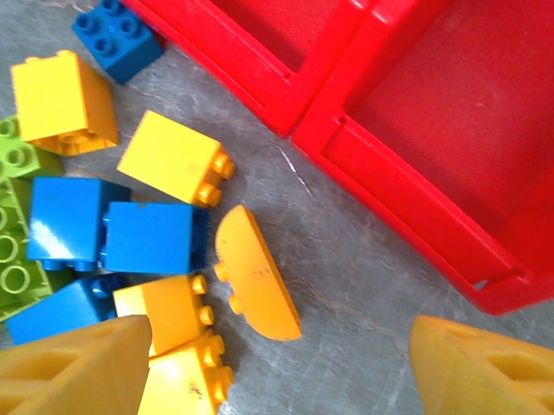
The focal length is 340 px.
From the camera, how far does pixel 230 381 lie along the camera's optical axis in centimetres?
16.0

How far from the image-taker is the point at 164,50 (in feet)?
0.63

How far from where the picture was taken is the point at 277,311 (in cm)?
15.1

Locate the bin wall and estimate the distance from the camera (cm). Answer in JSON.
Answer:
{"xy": [389, 181], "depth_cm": 13.9}

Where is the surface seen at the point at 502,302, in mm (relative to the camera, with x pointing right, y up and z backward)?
(91, -40, -137)

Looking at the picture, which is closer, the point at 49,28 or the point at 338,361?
the point at 338,361

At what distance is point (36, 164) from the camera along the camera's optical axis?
0.554 ft

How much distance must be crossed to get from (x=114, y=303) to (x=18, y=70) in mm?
121

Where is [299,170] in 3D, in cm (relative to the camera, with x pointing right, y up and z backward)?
(1.0, 1.9, -18.5)

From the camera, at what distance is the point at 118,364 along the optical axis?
7.5cm

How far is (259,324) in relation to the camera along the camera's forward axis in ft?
0.50

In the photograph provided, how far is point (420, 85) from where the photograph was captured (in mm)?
185

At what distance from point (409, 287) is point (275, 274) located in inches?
2.94

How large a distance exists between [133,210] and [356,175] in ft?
0.33

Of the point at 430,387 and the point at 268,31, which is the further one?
the point at 268,31

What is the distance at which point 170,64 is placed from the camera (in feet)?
0.63

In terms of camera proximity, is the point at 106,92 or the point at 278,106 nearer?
the point at 278,106

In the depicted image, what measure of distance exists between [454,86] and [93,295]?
21.2 cm
